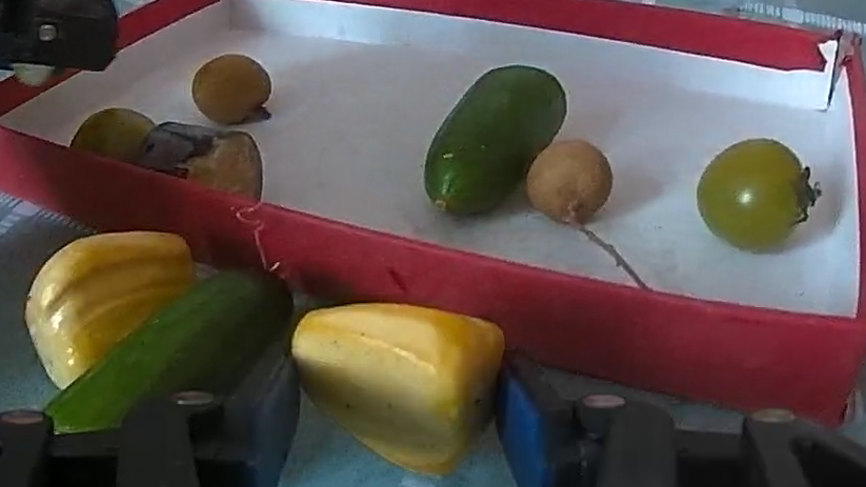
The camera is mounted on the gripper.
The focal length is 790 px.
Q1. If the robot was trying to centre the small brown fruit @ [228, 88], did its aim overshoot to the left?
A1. no

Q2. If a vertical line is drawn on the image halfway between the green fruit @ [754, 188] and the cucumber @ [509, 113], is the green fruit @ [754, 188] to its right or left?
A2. right

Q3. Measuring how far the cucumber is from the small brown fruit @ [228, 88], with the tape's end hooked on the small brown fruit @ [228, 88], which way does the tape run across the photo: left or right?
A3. right

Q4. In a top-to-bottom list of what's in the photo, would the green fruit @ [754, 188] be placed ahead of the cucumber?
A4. no

